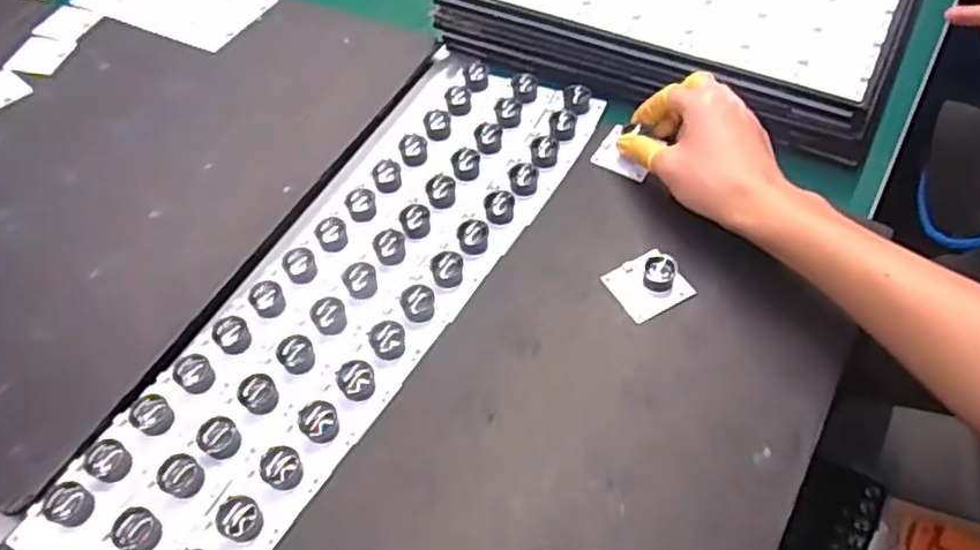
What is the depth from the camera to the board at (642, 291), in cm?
47.4
